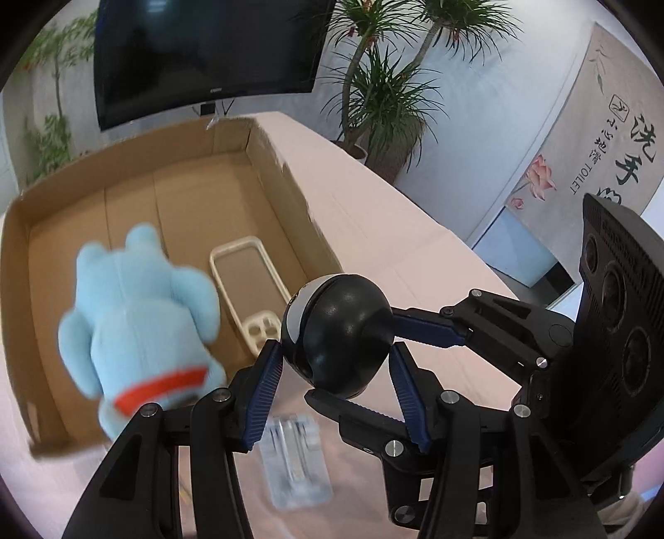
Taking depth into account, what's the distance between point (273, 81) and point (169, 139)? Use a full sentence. The actual distance between point (273, 81) and point (169, 139) is close to 99.8 centimeters.
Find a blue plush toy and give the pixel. (137, 315)
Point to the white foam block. I don't see the white foam block anywhere in the frame.
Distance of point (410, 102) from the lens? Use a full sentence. In this image, the depth of point (410, 102) is roughly 103.0 centimeters.
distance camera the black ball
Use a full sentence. The black ball is at a depth of 9.7 centimeters.
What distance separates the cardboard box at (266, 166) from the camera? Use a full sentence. The cardboard box at (266, 166) has a depth from the camera of 33.6 centimeters.
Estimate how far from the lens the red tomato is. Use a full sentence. I can't find the red tomato in this picture.
